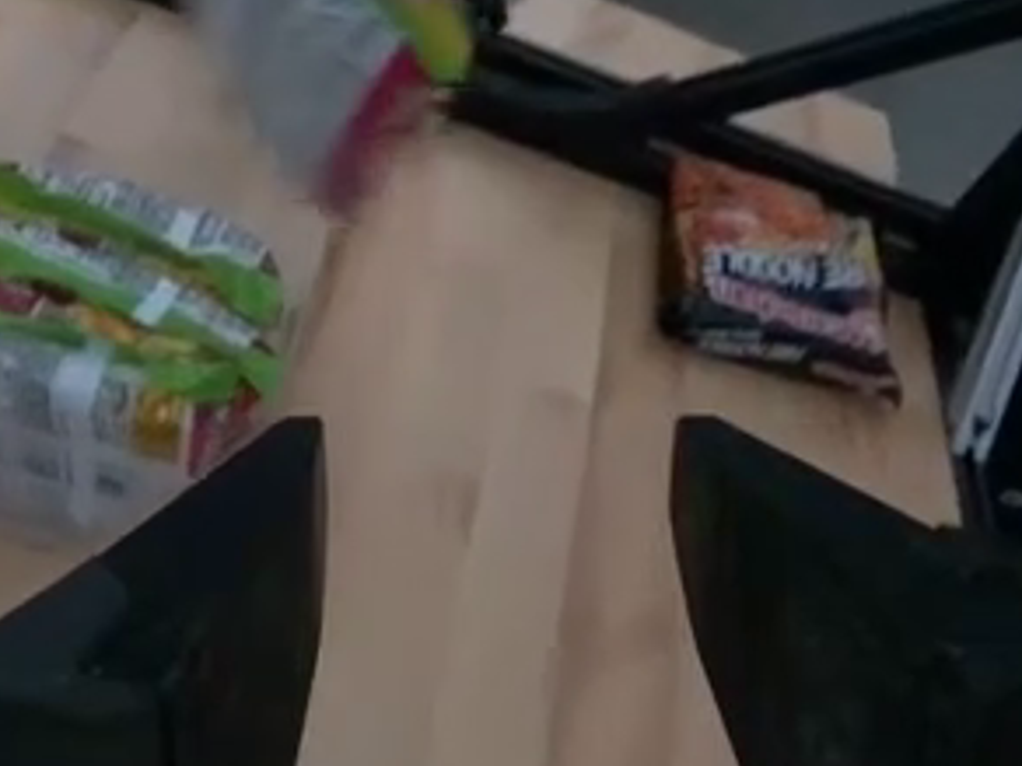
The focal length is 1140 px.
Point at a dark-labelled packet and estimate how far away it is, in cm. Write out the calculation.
Position in the image: (771, 274)
Opposite edges: (662, 245), (882, 302)
Size in pixels = √((882 − 662)² + (302 − 245)²) = 227 px
Physical size ≈ 12.1 cm
Distance from the camera = focal length × physical size ÷ size in pixels = 1140 × 12.1 ÷ 227 = 60.8 cm
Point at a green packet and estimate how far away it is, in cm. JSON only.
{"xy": [19, 250], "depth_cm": 33.3}
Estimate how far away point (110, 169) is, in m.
0.53
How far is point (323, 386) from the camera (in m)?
0.49
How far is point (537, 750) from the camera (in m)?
0.41
